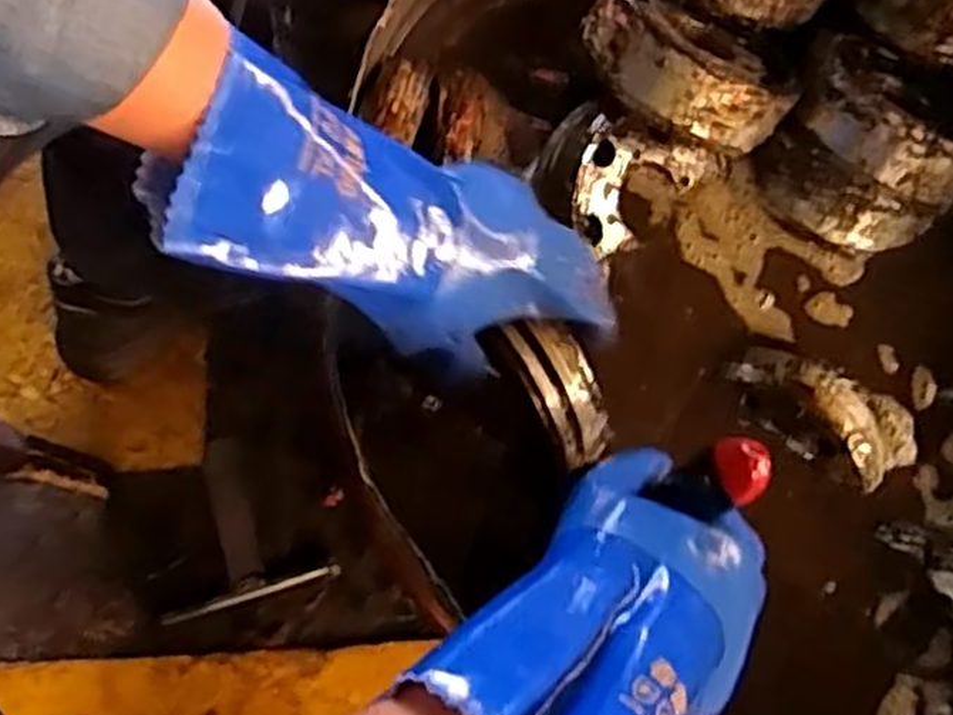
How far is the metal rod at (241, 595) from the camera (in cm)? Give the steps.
Opposite edges: (159, 623), (340, 567)
Physical size ≈ 14.9 cm
Size in the image = √((340 − 159)² + (623 − 567)²) = 189 px
Focal length ≈ 960 px
Depth = focal length × physical size ÷ size in the image = 960 × 14.9 ÷ 189 = 75.7 cm
